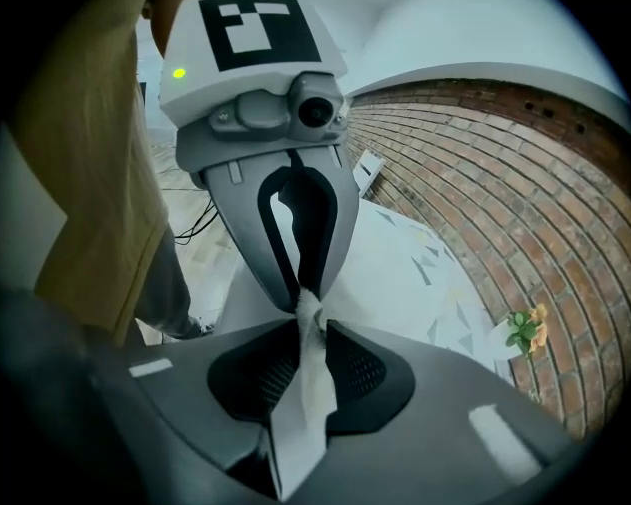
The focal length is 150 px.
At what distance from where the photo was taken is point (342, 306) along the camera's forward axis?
0.16 m

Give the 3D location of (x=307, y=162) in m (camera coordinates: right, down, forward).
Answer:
(-0.006, -0.065, 0.098)

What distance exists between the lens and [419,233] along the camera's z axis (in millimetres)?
419

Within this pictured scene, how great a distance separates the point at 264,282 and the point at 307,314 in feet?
0.12

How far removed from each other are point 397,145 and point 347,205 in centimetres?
102.3

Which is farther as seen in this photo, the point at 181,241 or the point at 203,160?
the point at 181,241

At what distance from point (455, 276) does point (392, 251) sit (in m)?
0.25

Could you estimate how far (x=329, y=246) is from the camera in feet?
0.37

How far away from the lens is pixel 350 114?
164.3cm

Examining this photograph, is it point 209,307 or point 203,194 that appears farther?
point 203,194

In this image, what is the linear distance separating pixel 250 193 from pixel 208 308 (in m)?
0.86

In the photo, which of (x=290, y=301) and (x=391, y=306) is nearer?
(x=290, y=301)

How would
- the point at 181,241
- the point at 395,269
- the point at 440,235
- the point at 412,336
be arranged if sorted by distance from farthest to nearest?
1. the point at 181,241
2. the point at 440,235
3. the point at 395,269
4. the point at 412,336

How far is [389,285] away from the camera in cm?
21.1

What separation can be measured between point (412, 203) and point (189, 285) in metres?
1.26

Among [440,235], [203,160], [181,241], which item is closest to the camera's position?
[203,160]

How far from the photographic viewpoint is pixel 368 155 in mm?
961

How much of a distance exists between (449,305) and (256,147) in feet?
1.25

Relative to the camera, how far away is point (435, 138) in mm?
481

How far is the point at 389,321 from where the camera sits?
16.8 centimetres

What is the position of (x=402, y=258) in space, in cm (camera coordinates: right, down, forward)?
(17.5, 1.3, 27.7)

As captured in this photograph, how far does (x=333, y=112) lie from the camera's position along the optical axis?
2.82 inches

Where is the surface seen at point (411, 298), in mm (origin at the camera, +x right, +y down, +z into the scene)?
(151, 74, 208)
